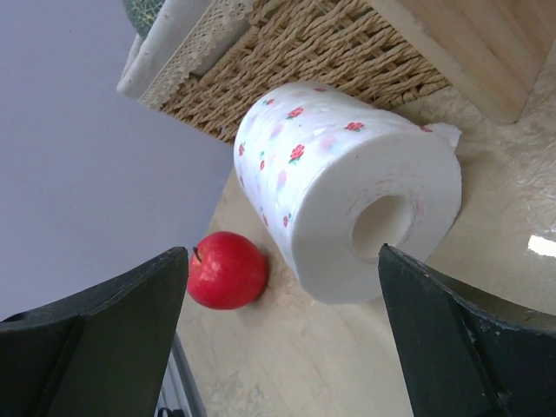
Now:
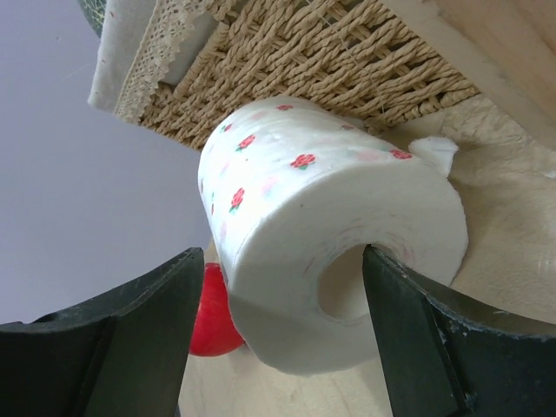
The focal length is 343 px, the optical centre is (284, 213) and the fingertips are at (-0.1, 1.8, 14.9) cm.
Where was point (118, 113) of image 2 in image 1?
[144, 99]
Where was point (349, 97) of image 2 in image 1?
[348, 87]
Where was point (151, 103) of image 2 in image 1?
[176, 91]
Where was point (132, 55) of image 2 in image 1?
[173, 49]
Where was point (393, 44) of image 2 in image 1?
[386, 46]
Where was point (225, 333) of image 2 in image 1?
[242, 287]
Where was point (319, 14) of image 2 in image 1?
[332, 22]
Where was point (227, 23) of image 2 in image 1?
[258, 26]
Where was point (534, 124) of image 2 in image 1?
[485, 106]
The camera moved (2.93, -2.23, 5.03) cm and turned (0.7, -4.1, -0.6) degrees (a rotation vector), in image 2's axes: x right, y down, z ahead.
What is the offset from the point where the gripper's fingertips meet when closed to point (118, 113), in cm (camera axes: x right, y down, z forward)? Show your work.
Match in image 1: (144, 99)
Lens distortion: small
Without the rotation = (144, 99) rotated by (-0.7, 4.1, 0.6) degrees = (173, 105)
Parallax in x = 173 - 118 = 55 px
Pixels from centre = 173 - 284 = -111 px
Depth = (focal length * move right - pixels from centre * move ahead) / parallax = (343 * 2.93 - (-111) * 5.03) / 55 = (1004.99 - (-558.33)) / 55 = 1563.32 / 55 = 28.4 cm
Right of the camera ~ -13.9 cm
Down from the camera ~ -8.4 cm
Offset = (right, down, depth) - fingertips = (-13.9, -8.4, 28.4) - (-0.1, 1.8, 14.9) = (-13.8, -10.2, 13.5) cm
Between the fingers? no
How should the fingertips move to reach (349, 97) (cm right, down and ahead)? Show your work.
Match in image 1: (348, 87)
Lens distortion: small
Without the rotation = (348, 87) rotated by (-0.7, 4.1, 0.6) degrees = (375, 91)
Parallax in x = 375 - 349 = 26 px
Pixels from centre = 375 - 284 = 91 px
Depth = (focal length * move right - pixels from centre * move ahead) / parallax = (343 * 2.93 - 91 * 5.03) / 26 = (1004.99 - 457.73) / 26 = 547.26 / 26 = 21.0 cm
Right of the camera = (x - centre x) * depth / focal length = (349 - 284) * 21.0 / 343 = 4.0 cm
Down from the camera = (y - centre y) * depth / focal length = (97 - 213) * 21.0 / 343 = -7.1 cm
Offset = (right, down, depth) - fingertips = (4.0, -7.1, 21.0) - (-0.1, 1.8, 14.9) = (4.1, -8.9, 6.1) cm
Between the fingers? no
